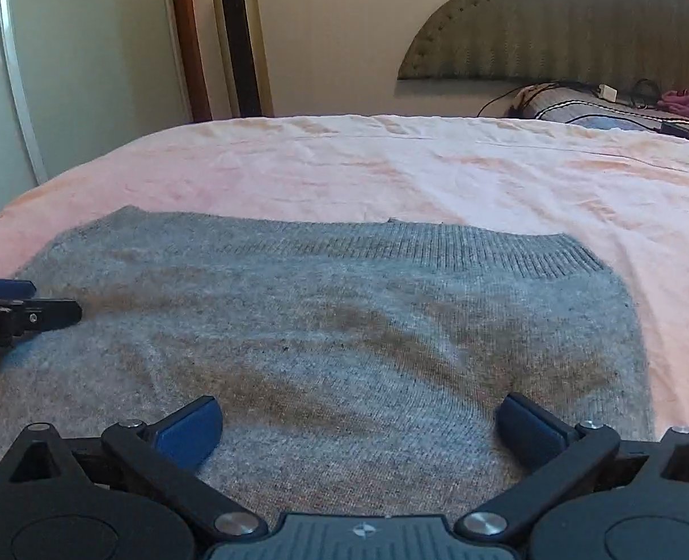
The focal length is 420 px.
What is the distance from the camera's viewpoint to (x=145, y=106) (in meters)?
1.202

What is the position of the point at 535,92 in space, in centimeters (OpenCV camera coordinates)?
(50.7, -51.5, 97.9)

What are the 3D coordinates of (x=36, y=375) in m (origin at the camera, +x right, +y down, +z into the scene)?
(-0.152, 0.044, 0.163)

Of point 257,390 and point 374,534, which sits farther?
point 257,390

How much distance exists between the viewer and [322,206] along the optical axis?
0.329m

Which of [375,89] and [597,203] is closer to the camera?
[597,203]

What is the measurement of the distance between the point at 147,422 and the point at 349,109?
1.324 meters

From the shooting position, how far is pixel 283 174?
40.8 cm

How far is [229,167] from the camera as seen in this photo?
17.91 inches

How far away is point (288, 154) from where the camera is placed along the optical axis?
46.9 cm

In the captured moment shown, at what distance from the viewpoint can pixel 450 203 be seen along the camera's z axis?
12.13 inches

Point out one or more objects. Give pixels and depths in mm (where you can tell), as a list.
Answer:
- glass sliding door [56, 47]
- tall gold tower fan [241, 30]: 1041 mm

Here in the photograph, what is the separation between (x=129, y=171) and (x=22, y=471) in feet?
1.811

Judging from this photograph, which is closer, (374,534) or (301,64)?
(374,534)

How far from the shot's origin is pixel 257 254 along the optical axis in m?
0.248

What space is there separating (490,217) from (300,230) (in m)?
0.132

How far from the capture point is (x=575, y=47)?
0.978 meters

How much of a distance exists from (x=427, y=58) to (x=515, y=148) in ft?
2.939
